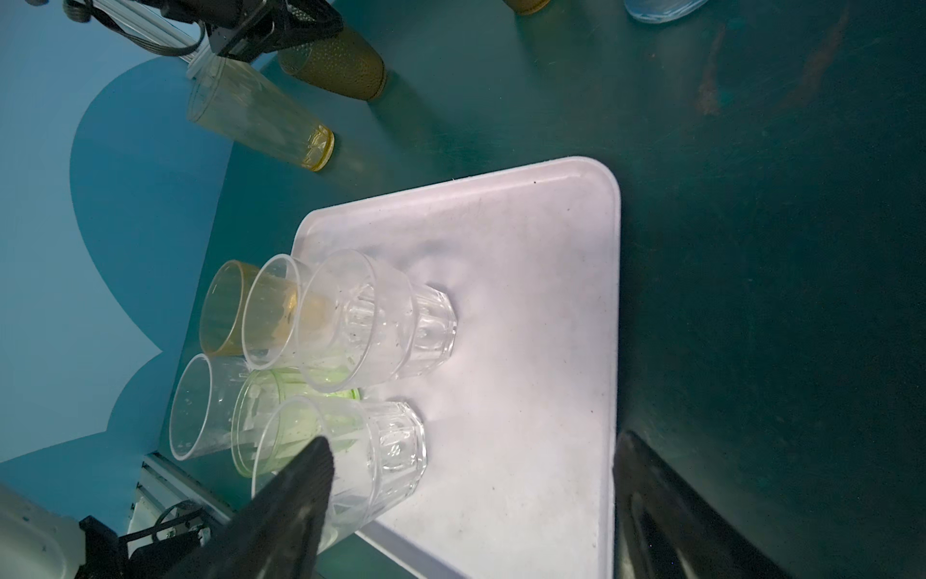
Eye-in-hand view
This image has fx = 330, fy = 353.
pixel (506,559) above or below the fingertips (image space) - below
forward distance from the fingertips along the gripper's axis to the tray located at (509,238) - 6.8 inches
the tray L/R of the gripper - right
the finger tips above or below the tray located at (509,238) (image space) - below
